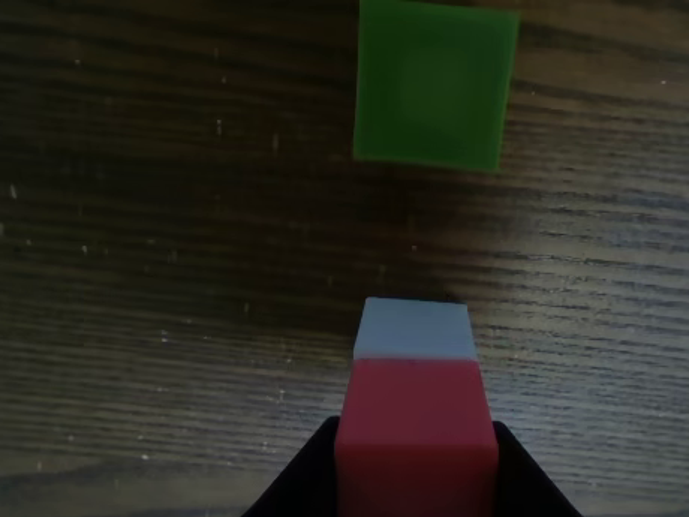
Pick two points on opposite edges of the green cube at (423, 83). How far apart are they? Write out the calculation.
Physical size: about 2.5 cm
Edges: (359, 77), (506, 91)
Apparent size = sqrt((506 - 359)^2 + (91 - 77)^2) = 148 px
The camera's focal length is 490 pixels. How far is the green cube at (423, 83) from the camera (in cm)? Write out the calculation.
Distance = focal length * physical size / apparent size = 490 * 2.5 / 148 = 8.3 cm
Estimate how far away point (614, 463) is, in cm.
14.3
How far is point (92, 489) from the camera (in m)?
0.148
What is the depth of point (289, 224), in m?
0.118
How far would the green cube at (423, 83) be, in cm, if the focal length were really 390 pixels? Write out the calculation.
Distance = focal length * physical size / apparent size = 390 * 2.5 / 148 = 6.6 cm
